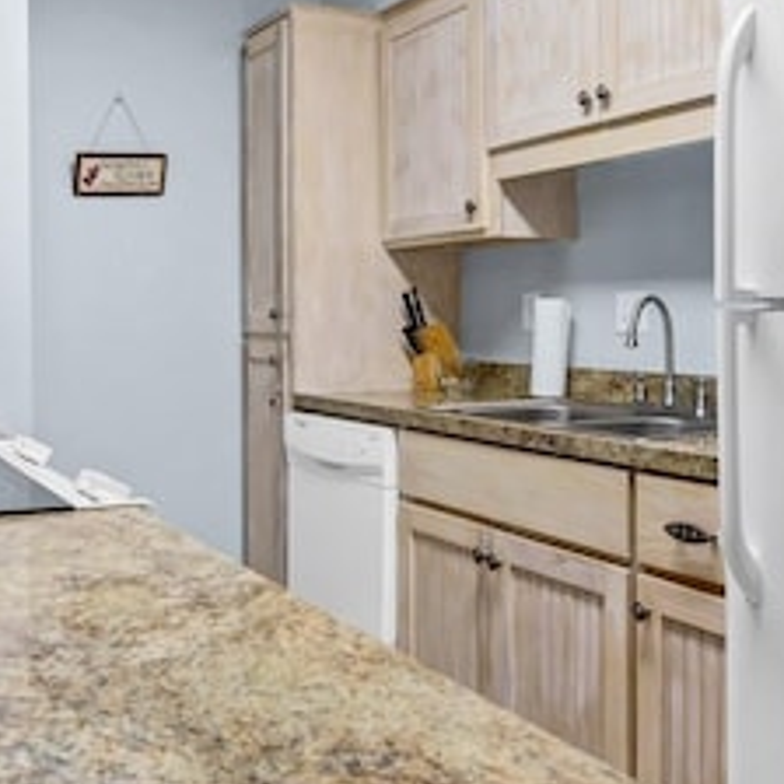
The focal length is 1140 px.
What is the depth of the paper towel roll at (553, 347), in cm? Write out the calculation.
Endpoints: (551, 296), (549, 398)
Physical size ≈ 27.2 cm
Size in pixels = √((551 - 549)² + (398 - 296)²) = 102 px
Distance from the camera = focal length · physical size / size in pixels = 1140 · 27.2 / 102 = 304.0 cm
